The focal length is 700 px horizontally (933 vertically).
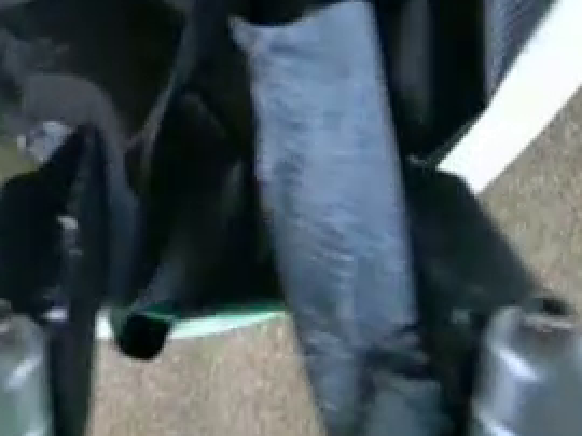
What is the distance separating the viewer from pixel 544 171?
0.39 meters

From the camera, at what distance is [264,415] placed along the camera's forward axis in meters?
0.43

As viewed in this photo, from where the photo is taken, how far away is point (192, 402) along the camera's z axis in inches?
17.29

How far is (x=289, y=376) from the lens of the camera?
16.79 inches

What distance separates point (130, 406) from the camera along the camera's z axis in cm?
45.0

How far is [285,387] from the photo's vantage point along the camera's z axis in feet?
1.40
